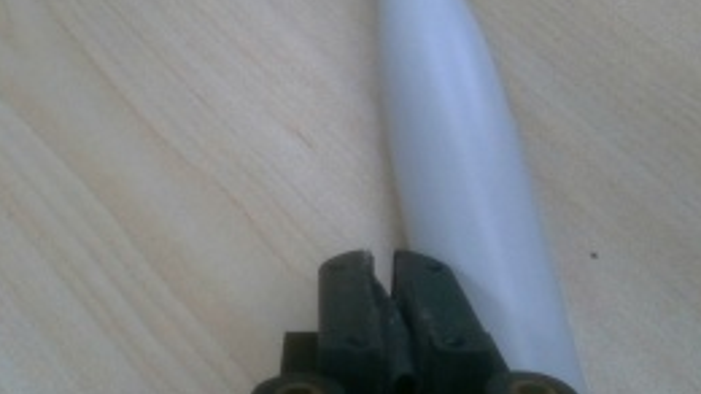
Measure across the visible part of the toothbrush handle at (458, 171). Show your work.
Real size ~ 2.6 cm
Endpoints: (396, 188), (521, 154)
Size in the image = sqrt((521 - 396)**2 + (188 - 154)**2) = 130 px
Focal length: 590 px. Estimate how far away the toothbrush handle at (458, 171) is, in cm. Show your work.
Depth = focal length * real size / size in the image = 590 * 2.6 / 130 = 11.8 cm
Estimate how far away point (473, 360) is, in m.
0.07
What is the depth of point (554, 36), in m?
0.14
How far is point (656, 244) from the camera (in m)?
0.13
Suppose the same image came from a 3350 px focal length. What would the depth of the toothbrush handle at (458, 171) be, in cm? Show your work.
Depth = focal length * real size / size in the image = 3350 * 2.6 / 130 = 67.0 cm
